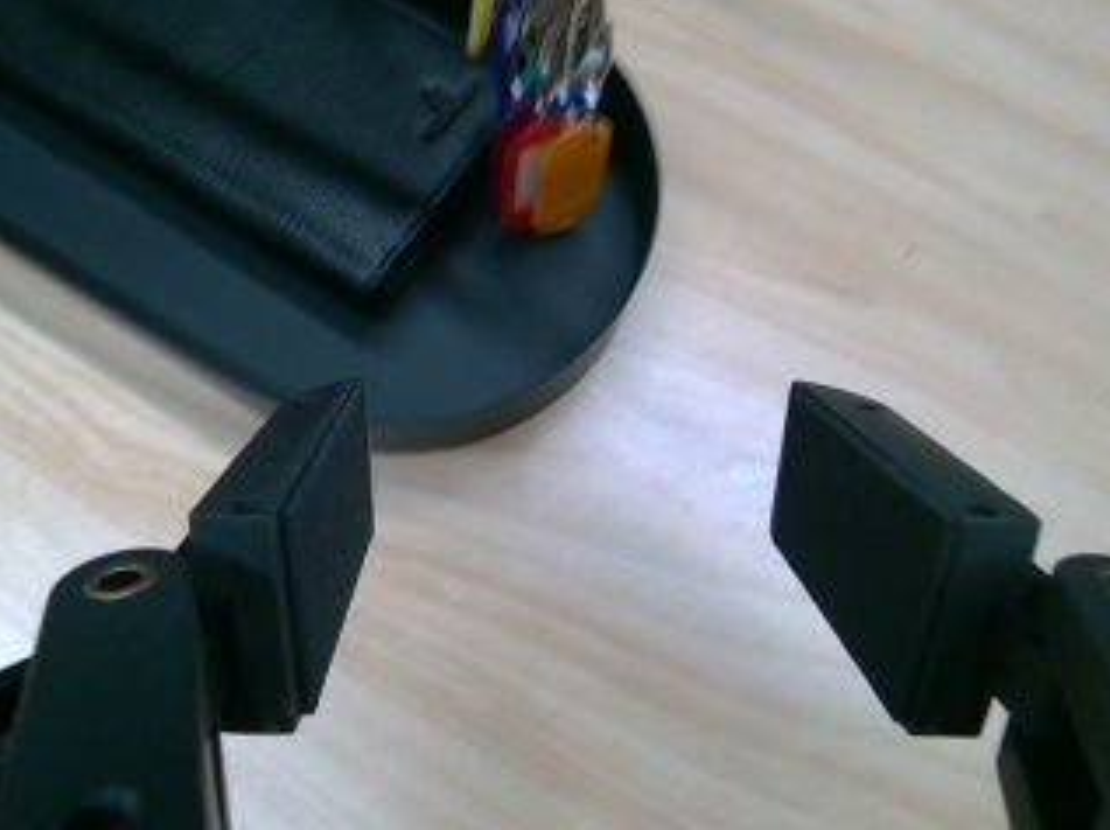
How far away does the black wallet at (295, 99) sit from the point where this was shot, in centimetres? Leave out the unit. 23.1
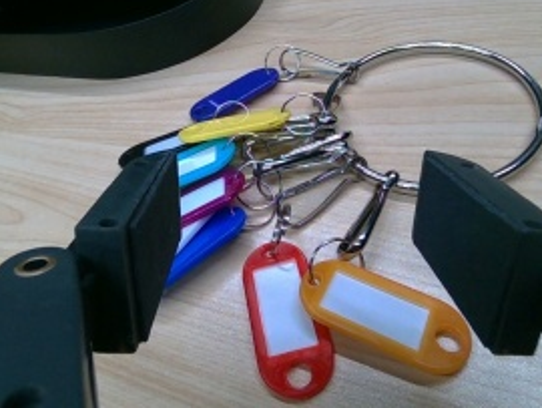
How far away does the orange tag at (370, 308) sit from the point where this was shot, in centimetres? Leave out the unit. 12.1
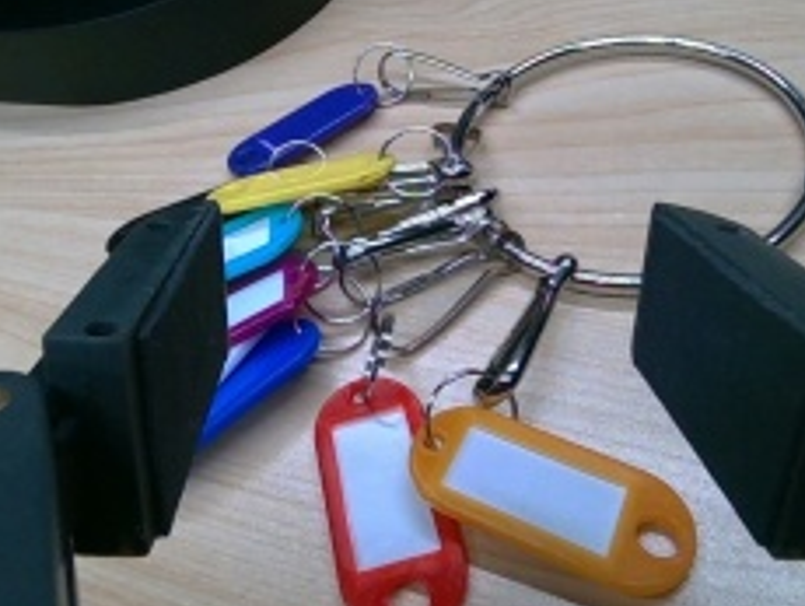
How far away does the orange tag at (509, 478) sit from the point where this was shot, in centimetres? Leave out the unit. 12.7
